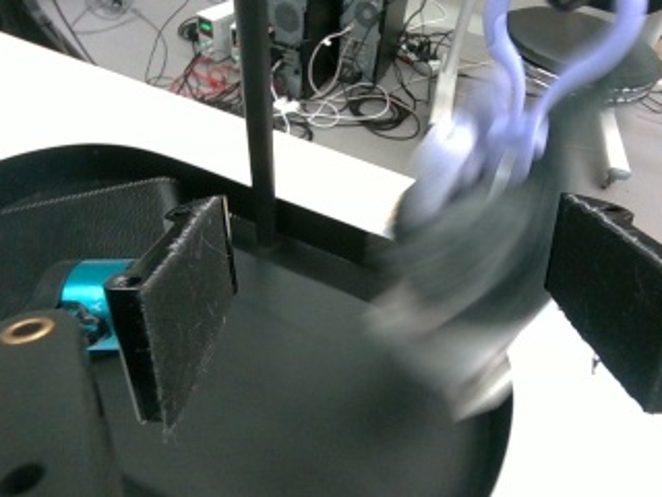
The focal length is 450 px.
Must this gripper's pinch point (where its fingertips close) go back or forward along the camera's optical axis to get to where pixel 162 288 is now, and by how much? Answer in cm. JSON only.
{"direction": "back", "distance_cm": 3.3}

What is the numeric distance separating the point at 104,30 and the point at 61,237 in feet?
6.01

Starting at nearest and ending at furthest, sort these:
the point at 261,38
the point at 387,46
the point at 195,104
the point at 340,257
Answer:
the point at 261,38, the point at 340,257, the point at 195,104, the point at 387,46

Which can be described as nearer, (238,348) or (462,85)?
(238,348)

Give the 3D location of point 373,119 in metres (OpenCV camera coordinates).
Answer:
(0.138, -0.415, 1.437)

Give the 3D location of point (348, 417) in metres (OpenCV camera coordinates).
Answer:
(0.008, 0.076, 0.203)

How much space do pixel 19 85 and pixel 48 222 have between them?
0.586 ft

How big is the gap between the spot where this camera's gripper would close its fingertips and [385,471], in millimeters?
115

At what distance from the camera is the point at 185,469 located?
18.6 centimetres

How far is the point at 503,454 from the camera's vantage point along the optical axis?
0.545 feet

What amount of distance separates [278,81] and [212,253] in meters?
1.53

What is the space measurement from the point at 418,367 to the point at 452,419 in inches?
1.11

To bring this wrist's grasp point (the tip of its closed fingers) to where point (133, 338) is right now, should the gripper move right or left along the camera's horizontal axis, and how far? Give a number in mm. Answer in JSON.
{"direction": "left", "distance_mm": 47}

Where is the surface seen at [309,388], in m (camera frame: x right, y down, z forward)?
(-0.010, 0.066, 0.211)

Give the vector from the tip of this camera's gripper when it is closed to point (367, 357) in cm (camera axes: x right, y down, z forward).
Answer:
(0.3, 4.5, 11.1)

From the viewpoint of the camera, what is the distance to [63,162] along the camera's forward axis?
26.3 centimetres

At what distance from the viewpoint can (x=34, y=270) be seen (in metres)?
0.22

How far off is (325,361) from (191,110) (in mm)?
243

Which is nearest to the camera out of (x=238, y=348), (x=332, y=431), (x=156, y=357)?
(x=156, y=357)

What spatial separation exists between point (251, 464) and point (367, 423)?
0.05 metres

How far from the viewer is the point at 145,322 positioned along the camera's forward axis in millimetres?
74

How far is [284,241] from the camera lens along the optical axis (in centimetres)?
26.3

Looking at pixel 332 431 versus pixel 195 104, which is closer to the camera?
pixel 332 431

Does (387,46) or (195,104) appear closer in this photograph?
(195,104)

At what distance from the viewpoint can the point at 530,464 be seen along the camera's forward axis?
199mm

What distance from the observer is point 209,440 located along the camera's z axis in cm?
19.4

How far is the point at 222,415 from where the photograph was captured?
20.1 cm
